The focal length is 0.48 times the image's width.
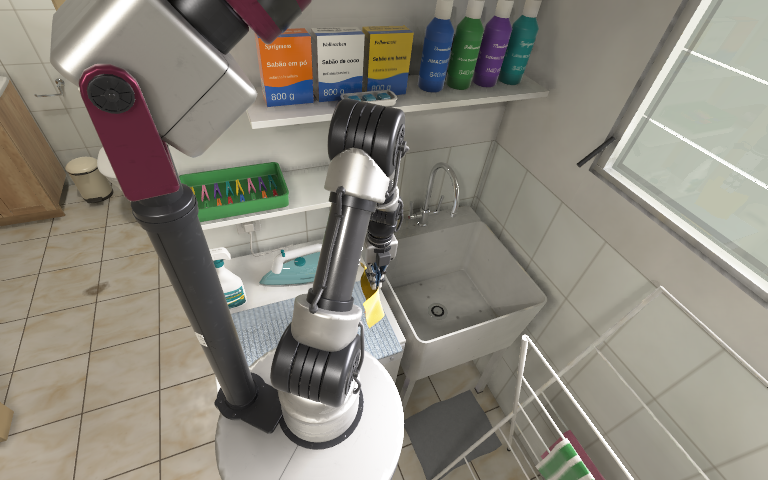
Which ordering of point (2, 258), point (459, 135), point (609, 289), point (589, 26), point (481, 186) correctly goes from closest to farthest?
point (589, 26), point (609, 289), point (459, 135), point (481, 186), point (2, 258)

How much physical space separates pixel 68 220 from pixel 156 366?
4.820 feet

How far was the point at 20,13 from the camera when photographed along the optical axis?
86.97 inches

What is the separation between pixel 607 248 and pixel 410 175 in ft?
2.463

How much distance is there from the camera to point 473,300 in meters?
1.815

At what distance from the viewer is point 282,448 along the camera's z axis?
26.19 inches

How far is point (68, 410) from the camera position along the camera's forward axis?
1.825 m

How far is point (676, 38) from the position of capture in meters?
0.930

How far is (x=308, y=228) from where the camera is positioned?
5.062 ft

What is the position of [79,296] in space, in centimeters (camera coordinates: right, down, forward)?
(-180.6, 33.5, 227.0)

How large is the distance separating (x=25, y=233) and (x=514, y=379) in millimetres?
3209

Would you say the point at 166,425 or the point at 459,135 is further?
the point at 166,425

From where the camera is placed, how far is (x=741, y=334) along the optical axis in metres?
0.916

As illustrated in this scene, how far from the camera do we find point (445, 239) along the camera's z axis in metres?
1.744

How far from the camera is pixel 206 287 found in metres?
0.466

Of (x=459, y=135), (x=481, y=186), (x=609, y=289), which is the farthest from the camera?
(x=481, y=186)

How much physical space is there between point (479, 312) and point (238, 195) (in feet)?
3.817

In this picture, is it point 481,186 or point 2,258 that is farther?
point 2,258

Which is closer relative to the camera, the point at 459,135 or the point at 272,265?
the point at 272,265

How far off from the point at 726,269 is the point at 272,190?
4.115 feet

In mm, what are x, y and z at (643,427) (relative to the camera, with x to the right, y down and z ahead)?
(830, 600, 1224)

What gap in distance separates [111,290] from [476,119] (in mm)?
2309

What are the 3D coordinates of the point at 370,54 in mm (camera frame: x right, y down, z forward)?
(-36, -494, 1019)
